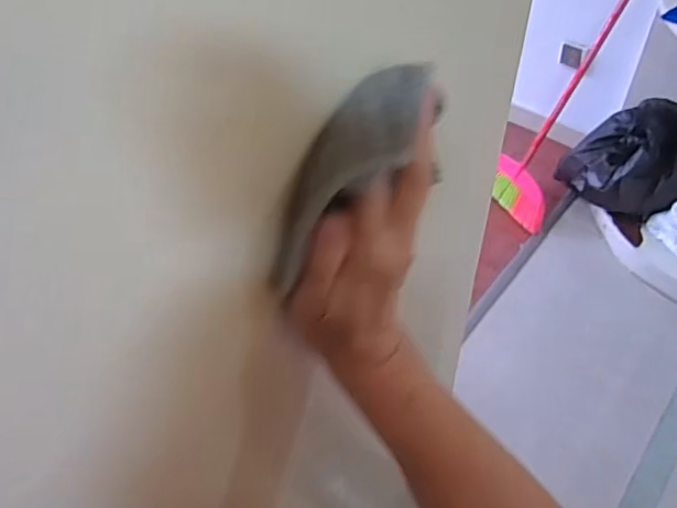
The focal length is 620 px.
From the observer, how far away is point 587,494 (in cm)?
144.6

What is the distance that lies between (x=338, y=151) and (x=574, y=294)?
1.711 meters

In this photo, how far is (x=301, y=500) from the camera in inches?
51.63

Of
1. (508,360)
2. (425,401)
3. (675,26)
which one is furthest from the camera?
(508,360)

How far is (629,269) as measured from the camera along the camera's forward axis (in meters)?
1.848

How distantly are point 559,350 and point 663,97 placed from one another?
0.819 m

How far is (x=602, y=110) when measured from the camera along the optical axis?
6.694 feet

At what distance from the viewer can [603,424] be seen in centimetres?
151.9

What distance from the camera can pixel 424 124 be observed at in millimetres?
328

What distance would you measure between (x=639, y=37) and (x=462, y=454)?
1854mm

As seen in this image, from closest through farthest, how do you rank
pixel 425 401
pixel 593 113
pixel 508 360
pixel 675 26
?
1. pixel 425 401
2. pixel 675 26
3. pixel 508 360
4. pixel 593 113

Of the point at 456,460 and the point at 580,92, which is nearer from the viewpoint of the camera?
the point at 456,460

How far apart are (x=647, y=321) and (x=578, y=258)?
26.6cm

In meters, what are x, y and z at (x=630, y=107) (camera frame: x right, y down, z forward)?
(0.924, -0.470, 1.946)

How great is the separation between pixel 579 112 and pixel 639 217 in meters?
0.459

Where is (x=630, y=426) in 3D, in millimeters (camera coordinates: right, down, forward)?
(692, 403, 1520)

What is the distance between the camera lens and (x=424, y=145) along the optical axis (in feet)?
1.094

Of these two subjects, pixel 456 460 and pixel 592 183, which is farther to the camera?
pixel 592 183

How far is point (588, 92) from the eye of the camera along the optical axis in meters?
2.086

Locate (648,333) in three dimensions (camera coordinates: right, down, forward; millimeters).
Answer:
(858, 214, 1749)

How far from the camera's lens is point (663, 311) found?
5.793 ft

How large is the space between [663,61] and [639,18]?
146mm

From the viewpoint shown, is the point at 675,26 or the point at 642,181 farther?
the point at 642,181
